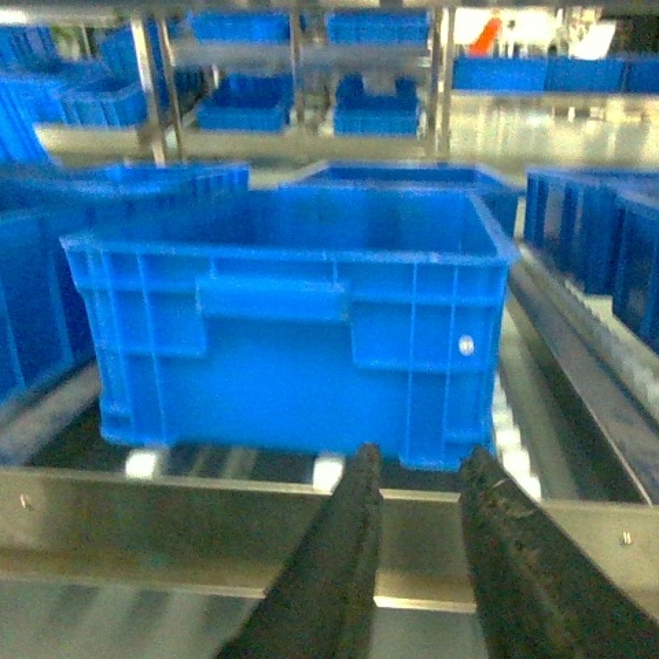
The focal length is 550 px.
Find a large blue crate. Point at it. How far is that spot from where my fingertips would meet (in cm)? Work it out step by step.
Where the fingertips would meet: at (414, 466), depth ≈ 10.1 cm
Large blue crate: at (304, 319), depth ≈ 36.3 cm
Forward = object depth − fingertip depth = 36.3 − 10.1 = 26.2 cm
Right of the fingertips ≈ -5.0 cm
Down from the fingertips ≈ -3.8 cm
Straight-line distance = √(forward² + right² + down²) = √(26.2² + (-5.0)² + (-3.8)²) = 26.9 cm
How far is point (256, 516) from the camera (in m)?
0.37
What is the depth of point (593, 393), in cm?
51.5
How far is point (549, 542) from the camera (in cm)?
7.4
